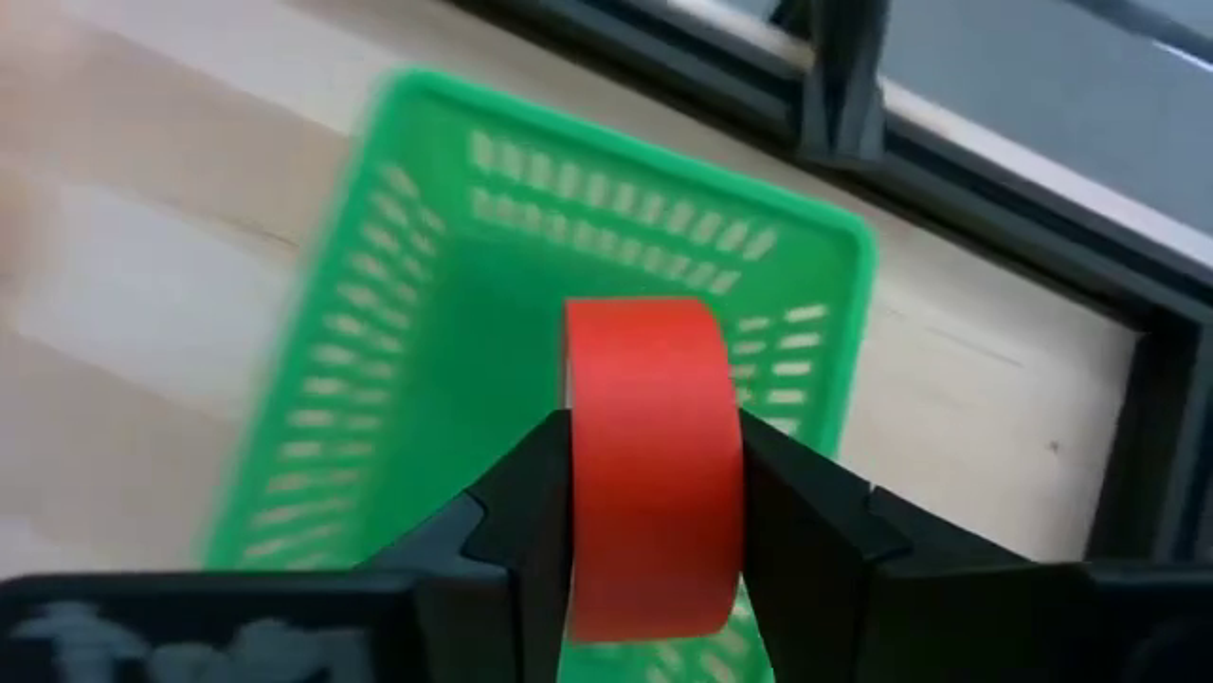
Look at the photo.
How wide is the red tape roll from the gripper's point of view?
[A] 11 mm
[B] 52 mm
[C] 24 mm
C
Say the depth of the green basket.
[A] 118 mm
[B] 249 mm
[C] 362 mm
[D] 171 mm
D
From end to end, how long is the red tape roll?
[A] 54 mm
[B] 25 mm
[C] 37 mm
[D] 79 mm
A
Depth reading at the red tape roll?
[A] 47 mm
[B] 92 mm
B
